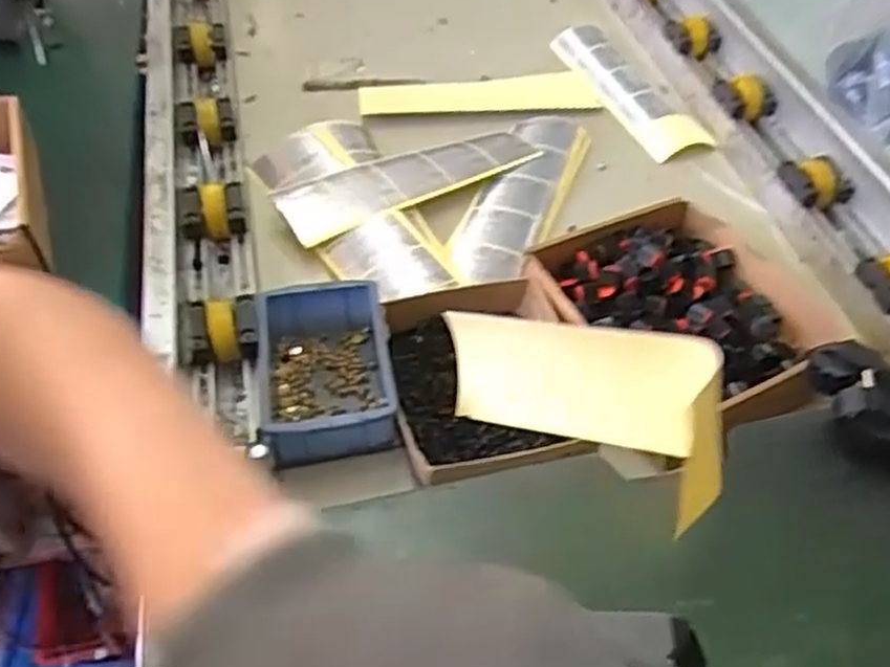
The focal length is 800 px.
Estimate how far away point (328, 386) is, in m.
0.58
